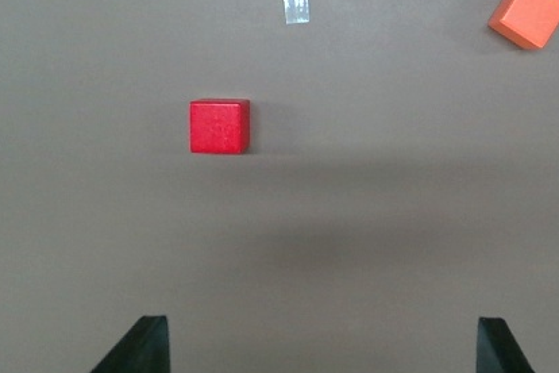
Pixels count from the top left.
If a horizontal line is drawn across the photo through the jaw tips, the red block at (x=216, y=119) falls above it.
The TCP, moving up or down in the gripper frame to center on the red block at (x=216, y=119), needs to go 4 cm up.
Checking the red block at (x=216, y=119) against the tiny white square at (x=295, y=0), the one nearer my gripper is the red block.
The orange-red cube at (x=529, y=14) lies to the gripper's right.
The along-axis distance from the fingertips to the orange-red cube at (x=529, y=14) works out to 34 cm.
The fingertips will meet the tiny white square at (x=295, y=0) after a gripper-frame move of 5 cm left, 16 cm up and 38 cm forward.
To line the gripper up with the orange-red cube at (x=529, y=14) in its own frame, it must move 14 cm up.
